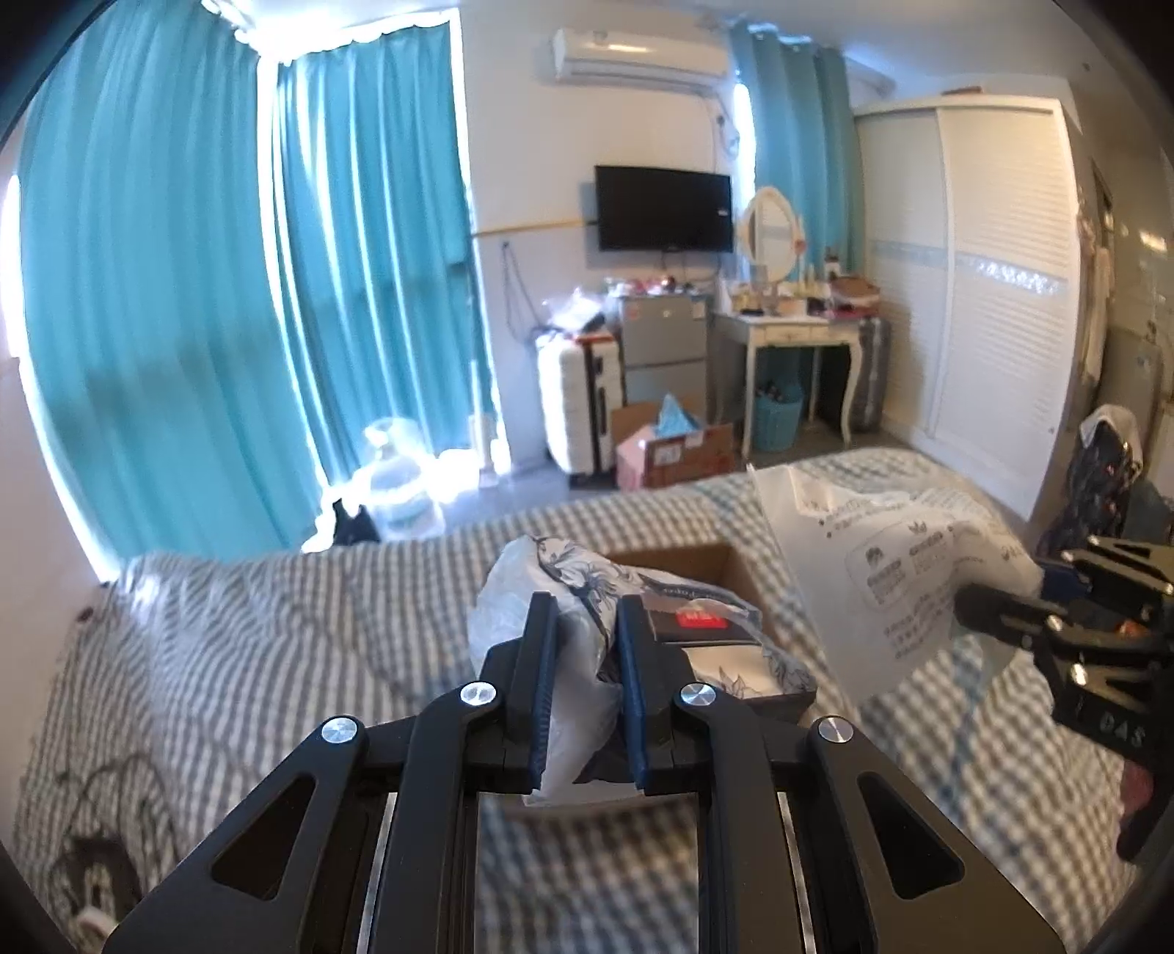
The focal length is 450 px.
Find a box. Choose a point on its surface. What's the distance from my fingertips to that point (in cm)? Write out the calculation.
Where the fingertips would meet: pixel (582, 612), depth ≈ 13.1 cm
Box: pixel (646, 461), depth ≈ 164.1 cm
Forward = object depth − fingertip depth = 164.1 − 13.1 = 151.0 cm
Right of the fingertips ≈ 22.9 cm
Down from the fingertips ≈ -15.3 cm
Distance = √(forward² + right² + down²) = √(151.0² + 22.9² + (-15.3)²) = 153.5 cm
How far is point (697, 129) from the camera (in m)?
1.65
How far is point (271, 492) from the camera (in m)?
1.39
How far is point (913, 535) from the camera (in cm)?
12.4
